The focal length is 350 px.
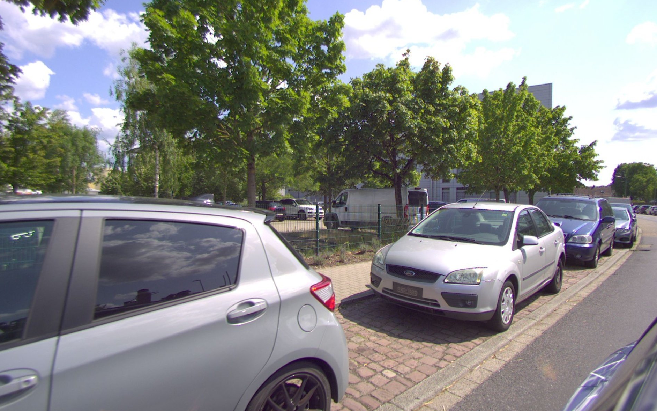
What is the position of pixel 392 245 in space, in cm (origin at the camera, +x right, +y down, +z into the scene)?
(93, 56, 509)

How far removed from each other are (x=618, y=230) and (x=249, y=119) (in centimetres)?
1149

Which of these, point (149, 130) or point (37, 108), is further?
point (37, 108)

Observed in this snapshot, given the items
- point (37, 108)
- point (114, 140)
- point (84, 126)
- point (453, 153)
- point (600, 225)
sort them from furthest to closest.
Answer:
point (84, 126)
point (114, 140)
point (37, 108)
point (453, 153)
point (600, 225)

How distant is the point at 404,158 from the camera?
16.8 m

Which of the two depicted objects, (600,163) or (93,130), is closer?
(600,163)

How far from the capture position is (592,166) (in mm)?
28079

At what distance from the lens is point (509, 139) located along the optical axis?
66.5 feet

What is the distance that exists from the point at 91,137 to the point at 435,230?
37.2 metres

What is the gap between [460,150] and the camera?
490 inches

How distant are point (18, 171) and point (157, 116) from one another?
53.6 feet

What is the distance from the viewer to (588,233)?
831 cm

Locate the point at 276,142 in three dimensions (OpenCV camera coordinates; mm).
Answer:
(-1043, -1223, 6940)

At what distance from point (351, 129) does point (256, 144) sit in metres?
4.98

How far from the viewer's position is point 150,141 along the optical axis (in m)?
22.3

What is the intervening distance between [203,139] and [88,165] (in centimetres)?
3255

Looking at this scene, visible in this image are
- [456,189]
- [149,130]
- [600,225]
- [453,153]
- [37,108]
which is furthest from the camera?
[456,189]

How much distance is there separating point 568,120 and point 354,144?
27105 mm

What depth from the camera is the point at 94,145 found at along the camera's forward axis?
34033 millimetres

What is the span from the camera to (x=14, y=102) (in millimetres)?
17102

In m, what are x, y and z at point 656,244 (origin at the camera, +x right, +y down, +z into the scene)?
(12.65, 1.45, 13.58)

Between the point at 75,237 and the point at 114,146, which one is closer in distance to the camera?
the point at 75,237

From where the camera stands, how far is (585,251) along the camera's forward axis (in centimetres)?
818
